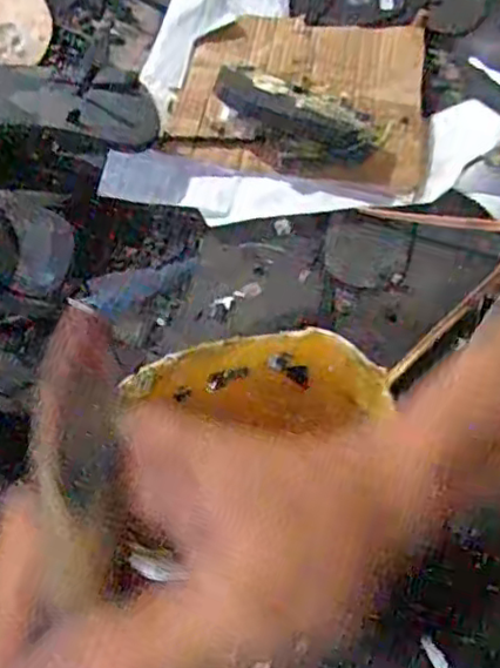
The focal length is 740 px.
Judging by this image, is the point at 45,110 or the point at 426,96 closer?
the point at 45,110

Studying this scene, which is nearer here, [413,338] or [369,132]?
[413,338]

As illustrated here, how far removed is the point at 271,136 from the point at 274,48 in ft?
0.39

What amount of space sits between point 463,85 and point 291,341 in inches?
14.57

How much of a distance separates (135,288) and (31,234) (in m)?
0.10

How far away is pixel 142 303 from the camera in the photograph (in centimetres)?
60.8

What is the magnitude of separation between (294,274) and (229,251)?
5.7 centimetres

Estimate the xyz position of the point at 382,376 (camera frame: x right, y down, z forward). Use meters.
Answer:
(0.086, 0.028, 0.498)

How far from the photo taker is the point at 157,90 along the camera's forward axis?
0.69 m

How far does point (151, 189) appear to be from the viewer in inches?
25.13

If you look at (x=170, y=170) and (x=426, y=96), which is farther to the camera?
(x=426, y=96)

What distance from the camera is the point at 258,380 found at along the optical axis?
1.649 feet

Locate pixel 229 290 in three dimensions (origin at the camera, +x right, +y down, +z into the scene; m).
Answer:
(-0.018, -0.036, 0.612)

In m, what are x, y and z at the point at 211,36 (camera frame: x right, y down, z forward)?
(-0.038, -0.289, 0.724)

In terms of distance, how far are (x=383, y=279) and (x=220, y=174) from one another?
0.552 ft

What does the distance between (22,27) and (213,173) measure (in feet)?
0.87

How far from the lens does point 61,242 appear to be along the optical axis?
0.60 metres

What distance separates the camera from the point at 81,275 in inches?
23.92

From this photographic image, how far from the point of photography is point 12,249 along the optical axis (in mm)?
574

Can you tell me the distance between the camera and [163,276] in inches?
24.20

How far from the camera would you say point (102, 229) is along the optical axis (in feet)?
2.03
